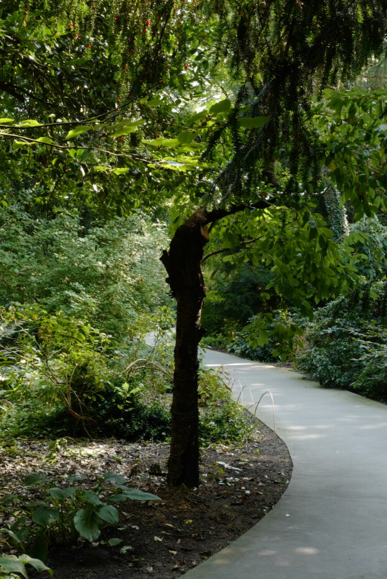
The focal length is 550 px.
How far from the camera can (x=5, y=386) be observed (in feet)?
22.5

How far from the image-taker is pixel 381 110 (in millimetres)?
3580

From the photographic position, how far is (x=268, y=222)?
5.19 m

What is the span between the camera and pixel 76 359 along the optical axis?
249 inches

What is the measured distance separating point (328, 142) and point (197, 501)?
2.99 meters

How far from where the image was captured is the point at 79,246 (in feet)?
41.1

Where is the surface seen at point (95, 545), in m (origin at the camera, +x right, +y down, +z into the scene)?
(-0.64, 1.68, 3.63)

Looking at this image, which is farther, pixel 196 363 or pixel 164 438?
pixel 164 438

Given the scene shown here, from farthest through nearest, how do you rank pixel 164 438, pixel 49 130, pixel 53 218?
1. pixel 53 218
2. pixel 164 438
3. pixel 49 130

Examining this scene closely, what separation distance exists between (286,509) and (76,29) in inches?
155

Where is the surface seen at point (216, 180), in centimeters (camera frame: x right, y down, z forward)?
(11, -54, 275)

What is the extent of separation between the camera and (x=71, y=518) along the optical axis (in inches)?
145

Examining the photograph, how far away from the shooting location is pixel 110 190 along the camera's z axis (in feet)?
19.1

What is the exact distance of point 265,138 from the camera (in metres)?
2.84

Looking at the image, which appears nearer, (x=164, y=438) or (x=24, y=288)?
(x=164, y=438)

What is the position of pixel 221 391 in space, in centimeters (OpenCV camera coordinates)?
(37, 137, 739)

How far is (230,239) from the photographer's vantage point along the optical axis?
5284 mm

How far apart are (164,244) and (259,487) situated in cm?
1155

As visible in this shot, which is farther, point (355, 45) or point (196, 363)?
point (196, 363)

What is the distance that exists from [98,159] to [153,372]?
13.4 ft

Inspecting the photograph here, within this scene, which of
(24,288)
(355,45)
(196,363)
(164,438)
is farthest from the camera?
(24,288)

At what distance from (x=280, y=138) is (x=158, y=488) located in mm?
3201

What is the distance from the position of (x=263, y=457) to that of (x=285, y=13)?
15.4ft
